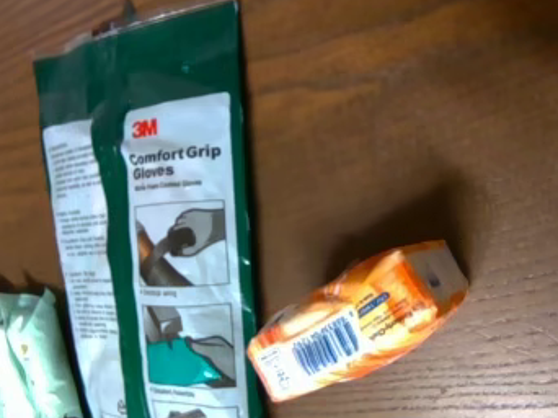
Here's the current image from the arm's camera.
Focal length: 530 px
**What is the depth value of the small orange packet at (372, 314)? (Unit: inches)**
6.7

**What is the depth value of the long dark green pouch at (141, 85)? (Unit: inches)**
9.9

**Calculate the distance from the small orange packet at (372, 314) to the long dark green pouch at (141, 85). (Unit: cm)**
16.8

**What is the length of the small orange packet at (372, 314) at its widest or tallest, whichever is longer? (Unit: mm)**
82

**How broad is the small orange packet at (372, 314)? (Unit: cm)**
3.3

